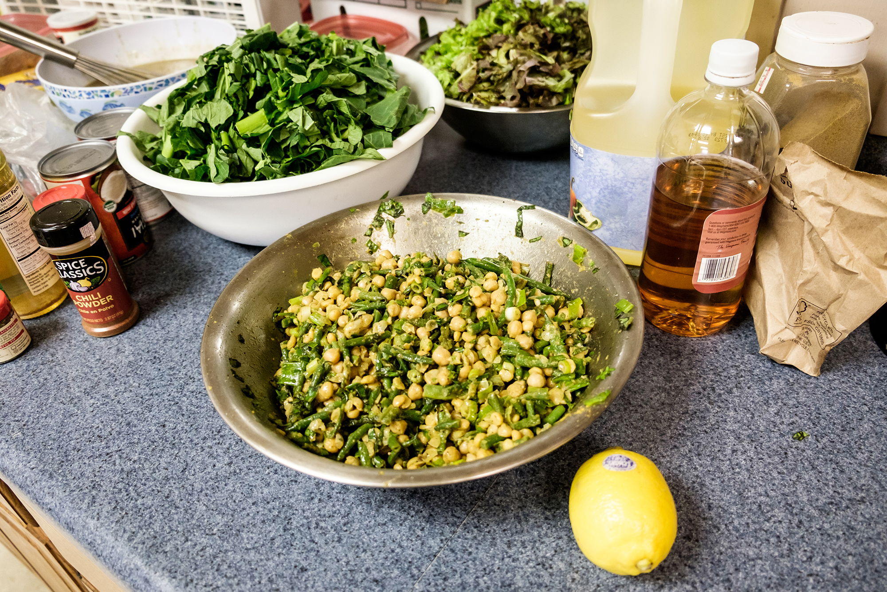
Tell me how far into the scene the white bowl with blue floral pattern near (132, 56) sits, measured from the camera.
1.011 m
Is the white ceramic bowl near (295, 191) at less than 1 m from the camera?
Yes
How far from the white ceramic bowl near (295, 191) is the surface at (273, 319)?
0.122 m
Estimate how far from the lens the glass bottle of oil near (708, 196) is.
0.606 m
What is the distance between the white bowl with blue floral pattern near (132, 56) and the surface at (846, 184), measured point to point?
0.899 m
Need depth of the surface at (273, 319) from the camera.
0.655 m
